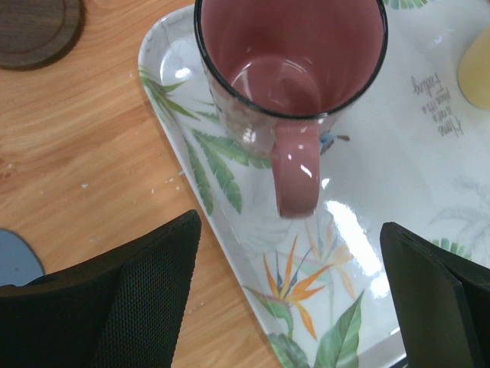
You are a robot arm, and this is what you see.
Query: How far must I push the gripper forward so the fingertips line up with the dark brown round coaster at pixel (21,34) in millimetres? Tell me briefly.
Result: Roughly 148 mm.
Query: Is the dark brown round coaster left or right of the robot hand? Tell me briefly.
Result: Left!
